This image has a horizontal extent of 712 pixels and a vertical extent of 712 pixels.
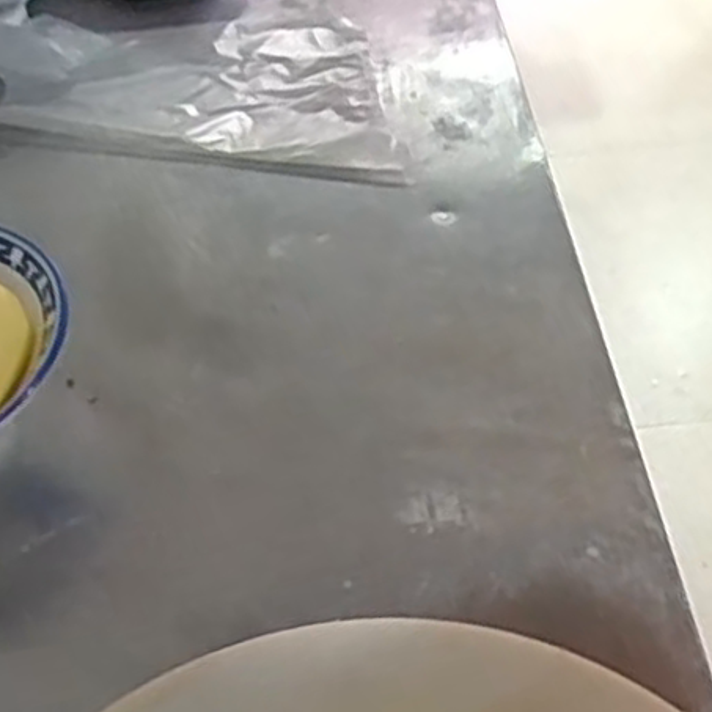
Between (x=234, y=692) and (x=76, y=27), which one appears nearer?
(x=234, y=692)

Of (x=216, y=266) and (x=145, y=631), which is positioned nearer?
(x=145, y=631)

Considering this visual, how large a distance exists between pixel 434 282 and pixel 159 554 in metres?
0.257

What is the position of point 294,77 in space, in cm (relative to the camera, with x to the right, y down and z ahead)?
(-4.8, -22.0, 85.5)

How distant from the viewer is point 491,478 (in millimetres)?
553

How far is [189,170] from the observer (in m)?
0.765

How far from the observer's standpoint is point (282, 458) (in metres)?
0.579

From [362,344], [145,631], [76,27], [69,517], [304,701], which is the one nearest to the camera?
[304,701]

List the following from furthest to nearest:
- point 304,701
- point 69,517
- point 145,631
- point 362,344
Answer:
point 362,344 > point 69,517 > point 145,631 > point 304,701

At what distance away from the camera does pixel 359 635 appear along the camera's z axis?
469 mm

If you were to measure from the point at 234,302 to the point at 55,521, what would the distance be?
0.187 meters

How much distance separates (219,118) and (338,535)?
0.400m

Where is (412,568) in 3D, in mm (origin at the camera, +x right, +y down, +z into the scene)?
(28, 106, 513)

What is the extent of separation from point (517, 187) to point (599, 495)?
274 millimetres

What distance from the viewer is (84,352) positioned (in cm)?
63.3

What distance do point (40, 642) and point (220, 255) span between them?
291 mm

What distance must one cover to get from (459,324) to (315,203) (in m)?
0.159

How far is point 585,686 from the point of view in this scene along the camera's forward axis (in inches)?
17.41

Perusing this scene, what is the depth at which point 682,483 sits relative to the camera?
1626 mm

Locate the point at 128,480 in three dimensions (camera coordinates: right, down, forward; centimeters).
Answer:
(-12.4, 6.8, 56.9)

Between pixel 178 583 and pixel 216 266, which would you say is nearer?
pixel 178 583

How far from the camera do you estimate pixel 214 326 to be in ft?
2.148

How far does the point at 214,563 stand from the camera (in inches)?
20.65
